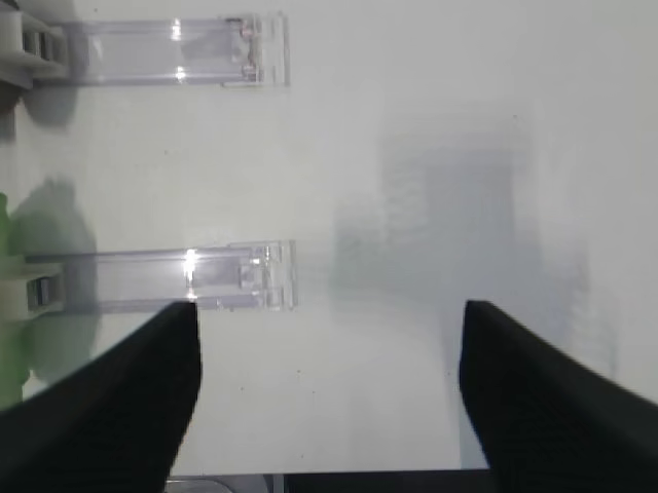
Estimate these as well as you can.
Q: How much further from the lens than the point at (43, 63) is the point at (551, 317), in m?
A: Approx. 0.039 m.
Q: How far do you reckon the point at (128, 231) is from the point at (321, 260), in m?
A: Approx. 0.110 m.
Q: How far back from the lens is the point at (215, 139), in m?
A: Approx. 0.282 m.
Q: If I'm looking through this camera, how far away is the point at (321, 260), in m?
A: Approx. 0.288 m.
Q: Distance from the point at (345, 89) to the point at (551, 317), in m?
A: Approx. 0.177 m.
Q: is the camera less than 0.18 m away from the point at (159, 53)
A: Nope.
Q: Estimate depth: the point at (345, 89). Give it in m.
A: Approx. 0.283 m.
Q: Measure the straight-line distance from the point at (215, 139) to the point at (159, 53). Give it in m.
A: Approx. 0.055 m.
